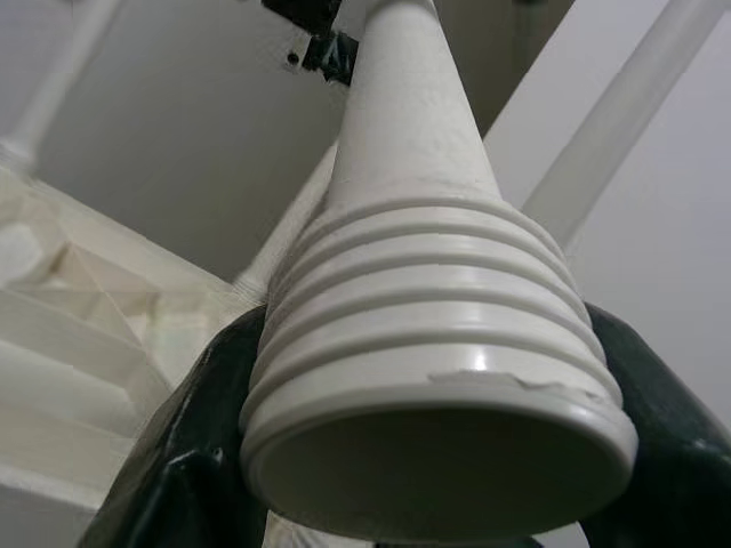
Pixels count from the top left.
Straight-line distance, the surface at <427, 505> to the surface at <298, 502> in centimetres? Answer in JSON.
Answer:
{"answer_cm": 1.8}
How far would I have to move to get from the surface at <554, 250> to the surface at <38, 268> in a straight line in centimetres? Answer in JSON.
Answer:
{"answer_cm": 46.1}
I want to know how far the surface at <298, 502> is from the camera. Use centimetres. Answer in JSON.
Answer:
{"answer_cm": 6.4}
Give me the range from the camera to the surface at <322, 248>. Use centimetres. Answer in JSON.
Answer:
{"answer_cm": 6.0}
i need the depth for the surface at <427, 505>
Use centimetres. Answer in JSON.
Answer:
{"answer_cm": 6.3}
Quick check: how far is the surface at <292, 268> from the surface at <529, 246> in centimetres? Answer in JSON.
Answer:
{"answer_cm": 3.2}
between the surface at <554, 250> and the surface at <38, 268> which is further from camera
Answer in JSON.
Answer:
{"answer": "surface at <38, 268>"}
